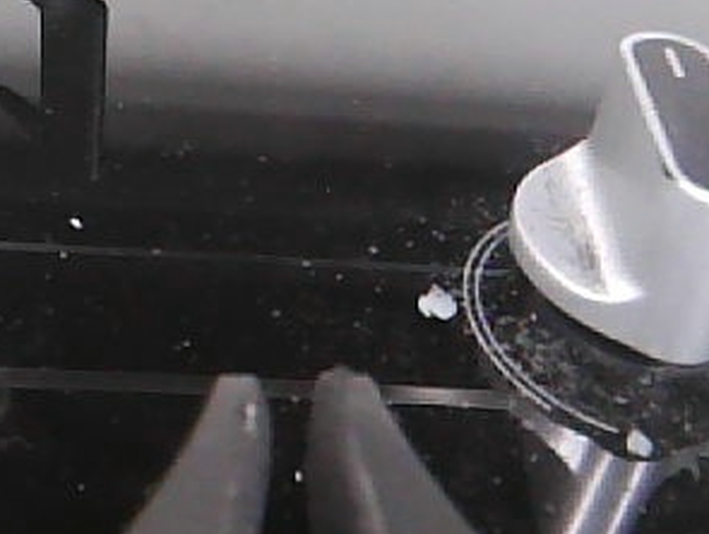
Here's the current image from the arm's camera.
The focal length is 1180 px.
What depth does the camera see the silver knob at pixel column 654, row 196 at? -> approximately 168 mm
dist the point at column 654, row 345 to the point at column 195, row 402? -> approximately 67 mm
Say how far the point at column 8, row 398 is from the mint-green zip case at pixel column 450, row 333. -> I can't see the mint-green zip case here.
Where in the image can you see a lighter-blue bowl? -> I don't see the lighter-blue bowl anywhere in the frame.
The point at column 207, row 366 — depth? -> approximately 177 mm
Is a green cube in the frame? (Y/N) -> N
